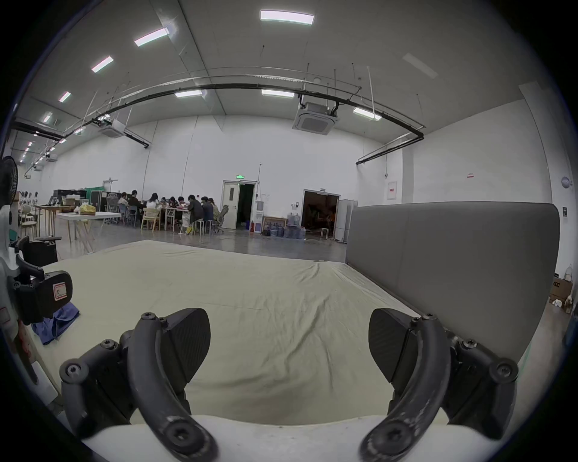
**Question:** Could you tell me how far apart pixel <174, 250> and pixel <398, 168> really are?
**Answer:** approximately 8.74 m

**Question:** Looking at this photo, what's the depth of pixel <341, 123>?
**Answer:** approximately 6.53 m

**Question:** Tell me which of pixel <387, 265> and pixel <398, 168> is more distant from the lens.
**Answer:** pixel <398, 168>

**Question:** How much distance separates the camera from pixel <312, 235>?
**Answer:** approximately 7.99 m

**Question:** How far does pixel <324, 140> lie from the point of view of this shot?
**Answer:** approximately 7.13 m

**Question:** depth of pixel <281, 266>
**Answer:** approximately 1.21 m

